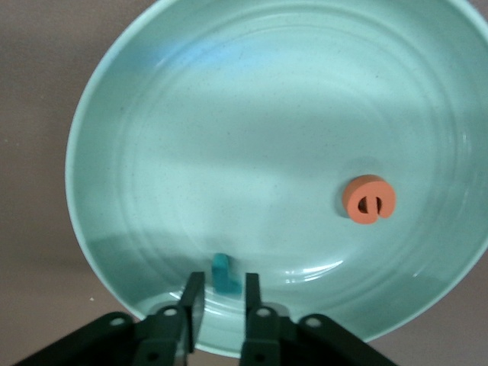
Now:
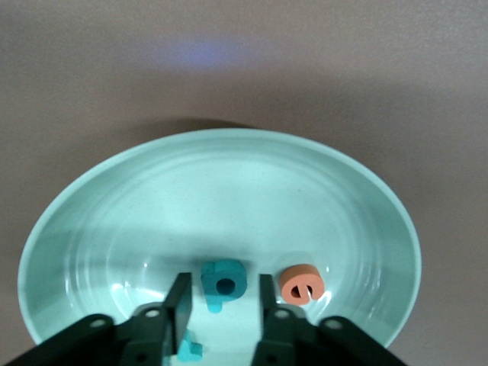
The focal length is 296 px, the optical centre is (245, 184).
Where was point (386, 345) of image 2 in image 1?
[467, 270]
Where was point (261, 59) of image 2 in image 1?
out of view
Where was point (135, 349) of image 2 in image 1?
on the gripper
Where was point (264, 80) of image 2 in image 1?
out of view
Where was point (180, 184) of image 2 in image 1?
[245, 58]
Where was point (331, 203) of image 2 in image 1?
[412, 89]
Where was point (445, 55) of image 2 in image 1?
out of view
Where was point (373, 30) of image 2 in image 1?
out of view
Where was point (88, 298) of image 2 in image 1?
[131, 205]
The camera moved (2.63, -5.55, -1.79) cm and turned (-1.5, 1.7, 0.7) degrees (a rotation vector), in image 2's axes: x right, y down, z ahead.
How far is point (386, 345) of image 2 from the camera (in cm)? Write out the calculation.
Match in image 1: (467, 270)
Lens distortion: small
With the camera's turn undone = (467, 270) rotated by (1.5, -1.7, -0.7) degrees = (453, 257)
Shift in y = 257 - 345 = -88 px
Pixels from centre = 257 - 184 = 73 px
Depth = (focal length * move down - pixels from centre * move ahead) / shift = (296 * (-5.55) - 73 * (-1.79)) / (-88) = (-1642.8 - (-130.67)) / (-88) = -1512.13 / (-88) = 17.2 cm
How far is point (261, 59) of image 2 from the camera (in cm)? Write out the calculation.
Match in image 1: out of view, so can't triangulate
Depth by eye ≈ 12.2 cm
